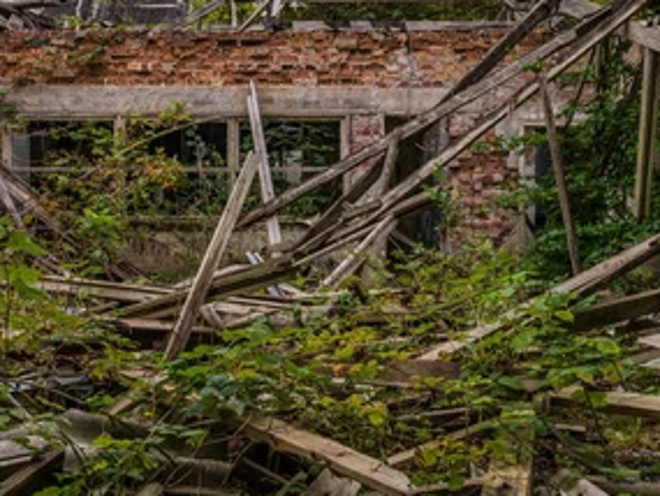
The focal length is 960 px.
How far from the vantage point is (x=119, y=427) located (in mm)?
3692

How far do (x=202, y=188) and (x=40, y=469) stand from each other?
7454 mm

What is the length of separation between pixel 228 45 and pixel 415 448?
760cm

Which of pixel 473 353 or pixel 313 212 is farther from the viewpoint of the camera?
pixel 313 212

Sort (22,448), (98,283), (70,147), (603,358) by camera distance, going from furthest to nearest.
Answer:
1. (70,147)
2. (98,283)
3. (603,358)
4. (22,448)

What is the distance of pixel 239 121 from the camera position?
35.6 ft

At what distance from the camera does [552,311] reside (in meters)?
4.43

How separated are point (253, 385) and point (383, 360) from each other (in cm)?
84

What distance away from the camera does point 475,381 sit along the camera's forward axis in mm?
4031

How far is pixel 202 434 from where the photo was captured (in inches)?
133

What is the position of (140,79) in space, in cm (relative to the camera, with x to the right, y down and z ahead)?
(-215, -190, 1069)

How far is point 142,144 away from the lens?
10.3 m

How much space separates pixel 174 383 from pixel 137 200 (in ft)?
22.4

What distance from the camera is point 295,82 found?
426 inches

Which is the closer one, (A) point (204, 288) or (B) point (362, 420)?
(B) point (362, 420)

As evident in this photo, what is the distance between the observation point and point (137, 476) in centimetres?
331

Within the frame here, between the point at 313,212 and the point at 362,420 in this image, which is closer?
the point at 362,420

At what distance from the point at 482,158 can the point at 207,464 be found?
7.77 metres

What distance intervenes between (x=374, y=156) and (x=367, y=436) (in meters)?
4.17

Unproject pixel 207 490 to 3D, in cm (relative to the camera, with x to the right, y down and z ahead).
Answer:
(-46, 90, 357)

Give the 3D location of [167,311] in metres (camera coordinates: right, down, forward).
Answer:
(-0.92, 0.36, 5.40)

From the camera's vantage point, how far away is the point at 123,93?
35.0 feet

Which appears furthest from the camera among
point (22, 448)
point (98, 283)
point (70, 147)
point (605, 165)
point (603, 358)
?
point (70, 147)
